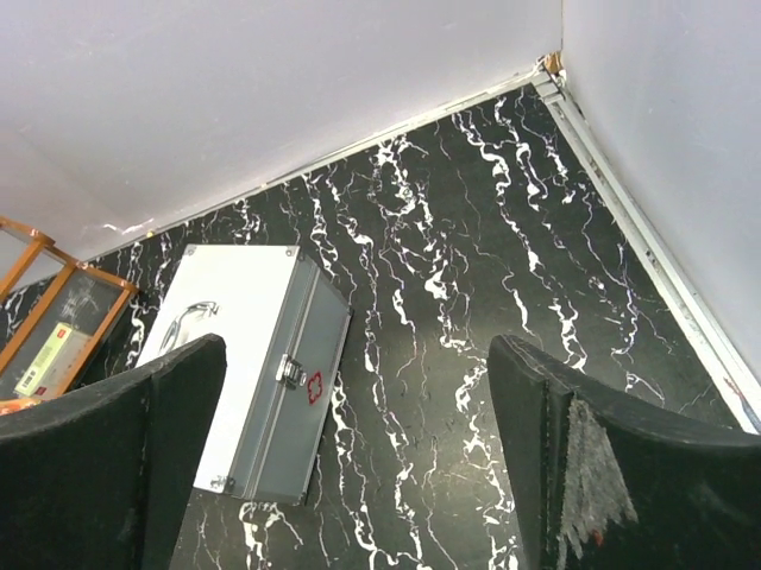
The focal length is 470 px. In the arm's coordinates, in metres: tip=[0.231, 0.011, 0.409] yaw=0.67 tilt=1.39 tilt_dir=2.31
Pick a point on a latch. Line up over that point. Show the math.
Latch: pixel (291, 374)
Going straight down, the gripper lands at: (494, 480)
Gap right in the picture ≈ -0.179 m
Gap up in the picture ≈ 0.097 m
Picture right, in the arm's axes = (cos(yaw), sin(yaw)) = (cos(0.67), sin(0.67)) = (0.784, 0.621)
Picture up, in the arm's axes = (-sin(yaw), cos(yaw)) = (-0.621, 0.784)
Move = gap right · picture right + gap up · picture up = -0.179 · (0.784, 0.621) + 0.097 · (-0.621, 0.784) = (-0.201, -0.035) m
Goal = tip + move = (0.231, 0.011) + (-0.201, -0.035) = (0.030, -0.024) m
Length of the move = √((-0.201)² + (-0.035)²) = 0.204 m
Lined up already (within 0.02 m)? 0.204 ≥ 0.02, so no
